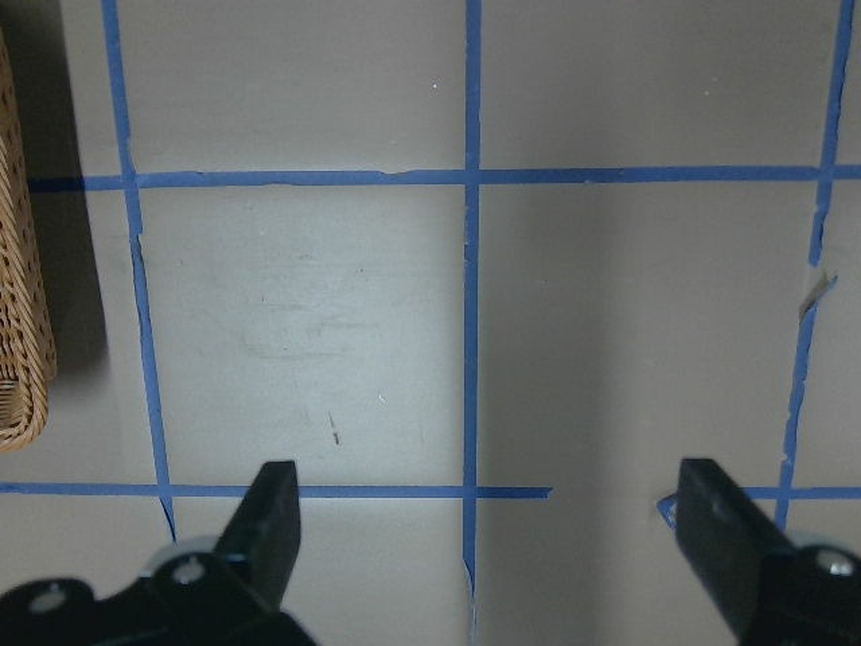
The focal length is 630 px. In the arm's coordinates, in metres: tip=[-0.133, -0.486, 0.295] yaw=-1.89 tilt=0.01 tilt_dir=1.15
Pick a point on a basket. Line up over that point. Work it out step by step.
Basket: at (28, 355)
Where the gripper would land: (470, 290)
Offset right in the image: about -0.285 m
Offset up in the image: about -0.028 m
Image right, in the arm's axes = (cos(yaw), sin(yaw)) = (cos(-1.89), sin(-1.89)) = (-0.314, -0.949)
Image up, in the arm's axes = (-sin(yaw), cos(yaw)) = (0.949, -0.314)
Move = offset right * image right + offset up * image up = -0.285 * (-0.314, -0.949) + (-0.028) * (0.949, -0.314) = (0.063, 0.279) m
Goal = tip + move = (-0.133, -0.486) + (0.063, 0.279) = (-0.070, -0.207) m
Distance to move = sqrt(0.063^2 + 0.279^2) = 0.286 m
Lined up already (within 0.02 m)? 0.286 >= 0.02, so no
